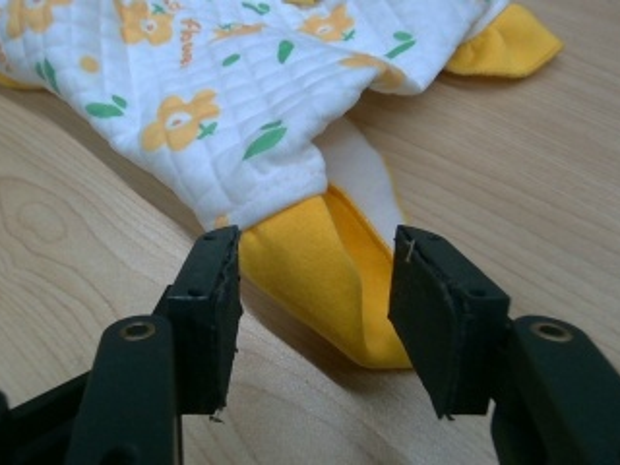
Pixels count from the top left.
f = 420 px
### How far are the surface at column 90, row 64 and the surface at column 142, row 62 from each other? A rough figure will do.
0.02 m

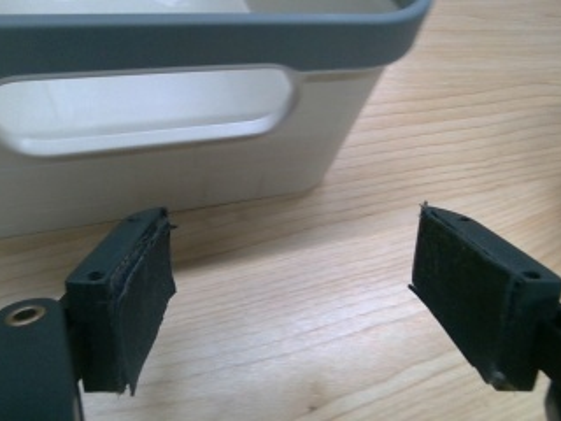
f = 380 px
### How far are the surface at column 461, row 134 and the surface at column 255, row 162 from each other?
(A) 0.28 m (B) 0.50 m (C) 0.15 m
C

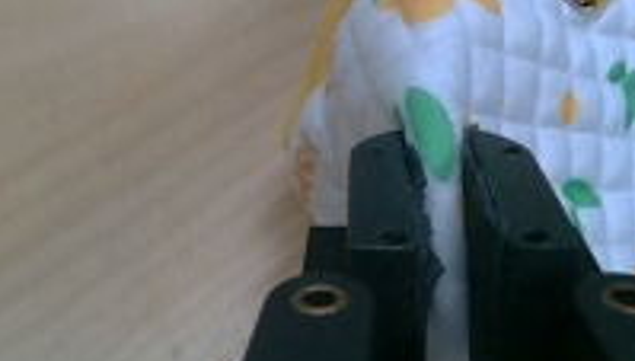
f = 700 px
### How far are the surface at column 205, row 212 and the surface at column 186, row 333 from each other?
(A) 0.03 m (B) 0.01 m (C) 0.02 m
A

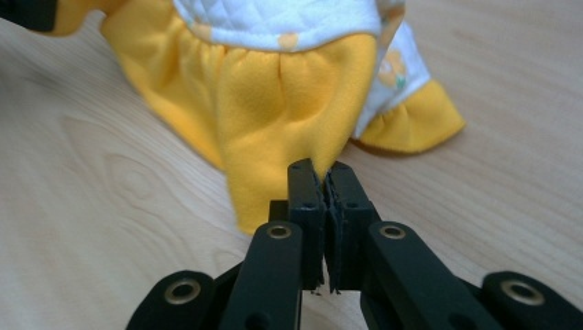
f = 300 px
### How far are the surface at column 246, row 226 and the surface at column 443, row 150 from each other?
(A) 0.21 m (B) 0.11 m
B

